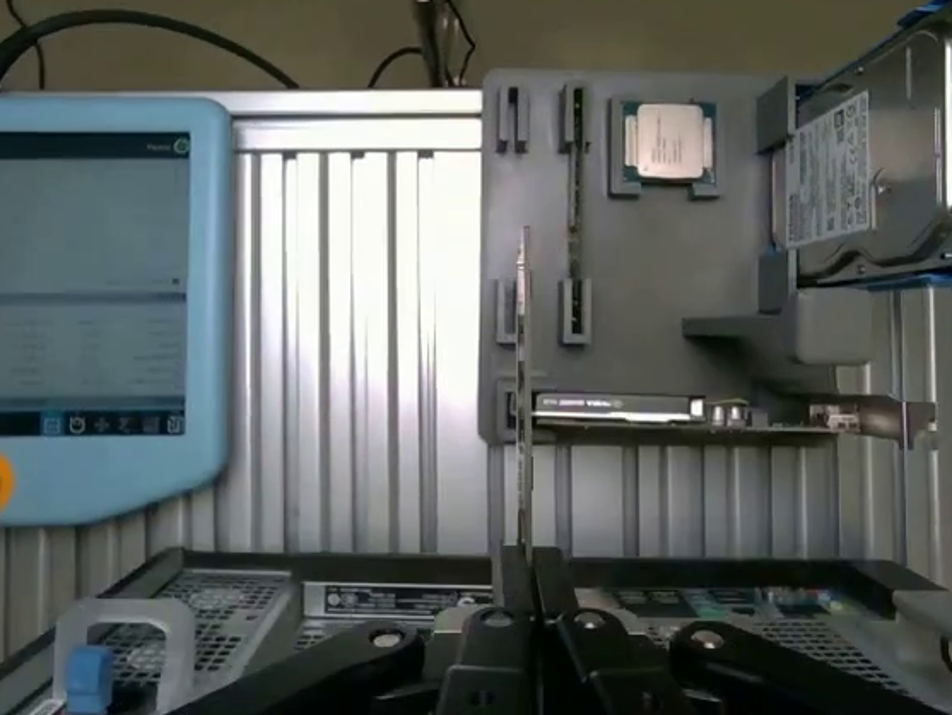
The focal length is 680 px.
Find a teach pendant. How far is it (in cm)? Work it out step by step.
Pixel: (64, 271)
Edge pixels: (80, 96), (80, 522)
Size in pixels = 522 - 96 = 426 px
Real size ≈ 22.6 cm
Depth = focal length × real size / size in pixels = 680 × 22.6 / 426 = 36.1 cm
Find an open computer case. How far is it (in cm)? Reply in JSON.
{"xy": [354, 597], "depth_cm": 37.1}
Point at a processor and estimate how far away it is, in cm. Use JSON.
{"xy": [667, 141], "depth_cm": 37.9}
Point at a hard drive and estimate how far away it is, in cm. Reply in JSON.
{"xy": [879, 170], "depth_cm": 28.7}
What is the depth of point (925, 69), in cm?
26.0
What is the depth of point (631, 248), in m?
0.390
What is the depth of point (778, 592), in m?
0.364
